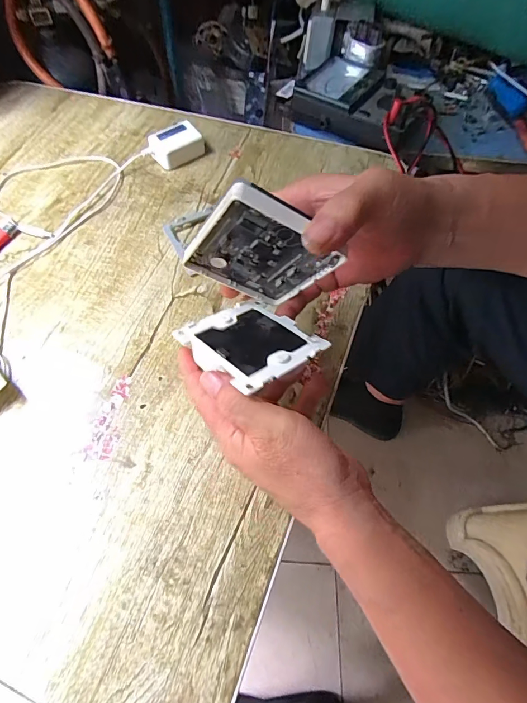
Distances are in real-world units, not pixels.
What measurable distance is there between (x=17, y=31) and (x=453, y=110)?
0.687 metres

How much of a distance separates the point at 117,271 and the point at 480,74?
25.30 inches

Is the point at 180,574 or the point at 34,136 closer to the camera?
the point at 180,574

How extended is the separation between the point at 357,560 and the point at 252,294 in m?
0.205

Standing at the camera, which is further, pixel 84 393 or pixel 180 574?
pixel 84 393

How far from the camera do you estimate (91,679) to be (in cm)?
24.4

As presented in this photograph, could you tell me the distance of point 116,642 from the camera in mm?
255

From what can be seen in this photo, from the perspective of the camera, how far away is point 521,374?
0.441 metres

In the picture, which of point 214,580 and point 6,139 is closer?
point 214,580

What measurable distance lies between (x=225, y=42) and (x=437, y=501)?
1.037m

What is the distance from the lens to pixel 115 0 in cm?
63.7

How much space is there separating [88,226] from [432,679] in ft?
1.722

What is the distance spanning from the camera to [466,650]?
0.194 m

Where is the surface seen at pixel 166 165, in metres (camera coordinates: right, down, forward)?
(-0.129, -0.243, 0.524)

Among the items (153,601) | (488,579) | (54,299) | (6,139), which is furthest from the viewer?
(488,579)

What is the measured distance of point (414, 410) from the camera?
866 mm

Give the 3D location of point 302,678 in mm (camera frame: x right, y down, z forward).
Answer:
(64, 549, 606)

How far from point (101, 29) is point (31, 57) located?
13.1 cm

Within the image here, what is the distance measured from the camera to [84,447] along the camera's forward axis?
1.087 feet

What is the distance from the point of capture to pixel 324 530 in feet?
0.735

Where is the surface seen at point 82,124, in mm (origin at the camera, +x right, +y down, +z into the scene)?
(-273, -338, 593)

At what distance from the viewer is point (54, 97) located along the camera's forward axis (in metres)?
0.630

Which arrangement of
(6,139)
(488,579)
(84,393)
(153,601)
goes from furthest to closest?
(488,579)
(6,139)
(84,393)
(153,601)
